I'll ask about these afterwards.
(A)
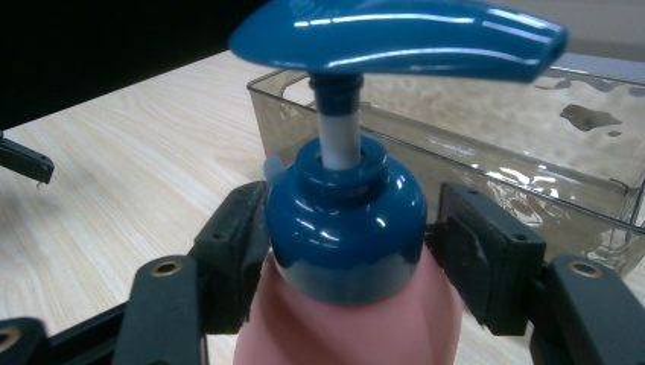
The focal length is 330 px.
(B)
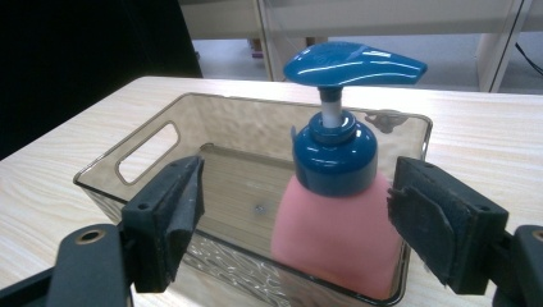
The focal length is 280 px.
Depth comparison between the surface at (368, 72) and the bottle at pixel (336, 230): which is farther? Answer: That's the bottle at pixel (336, 230).
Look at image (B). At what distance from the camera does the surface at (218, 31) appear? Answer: Roughly 69.2 in from the viewpoint.
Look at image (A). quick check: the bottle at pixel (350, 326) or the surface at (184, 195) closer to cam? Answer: The bottle at pixel (350, 326) is nearer the lens.
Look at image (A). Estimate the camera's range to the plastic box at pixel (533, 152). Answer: Its depth is about 11.3 in.
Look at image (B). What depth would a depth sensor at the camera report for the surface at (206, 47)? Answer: About 108.0 in from the camera.
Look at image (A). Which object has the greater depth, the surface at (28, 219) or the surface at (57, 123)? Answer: The surface at (57, 123) is farther.
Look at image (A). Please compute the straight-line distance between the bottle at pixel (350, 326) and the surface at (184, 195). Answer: I'd say 9.9 in.
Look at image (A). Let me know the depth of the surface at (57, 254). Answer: Depth: 9.6 in.
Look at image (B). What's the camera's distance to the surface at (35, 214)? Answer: That's 13.0 in.
